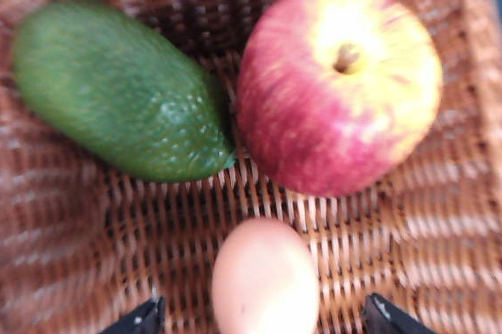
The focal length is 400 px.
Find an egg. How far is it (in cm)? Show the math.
Position in the image: (266, 300)
Opposite edges: (212, 295), (318, 295)
Apparent size = 318 - 212 = 106 px
Physical size ≈ 4.2 cm
Depth = focal length · physical size / apparent size = 400 · 4.2 / 106 = 15.8 cm
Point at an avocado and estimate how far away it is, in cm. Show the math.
Position in the image: (97, 74)
Opposite edges: (88, 149), (164, 37)
Apparent size = √((164 - 88)² + (149 - 37)²) = 135 px
Physical size ≈ 4.7 cm
Depth = focal length · physical size / apparent size = 400 · 4.7 / 135 = 13.9 cm
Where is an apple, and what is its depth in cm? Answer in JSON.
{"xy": [339, 90], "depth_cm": 12.0}
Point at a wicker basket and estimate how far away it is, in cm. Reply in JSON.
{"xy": [78, 237], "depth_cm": 16.4}
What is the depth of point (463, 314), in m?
0.166
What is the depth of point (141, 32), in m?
0.135
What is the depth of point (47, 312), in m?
0.144
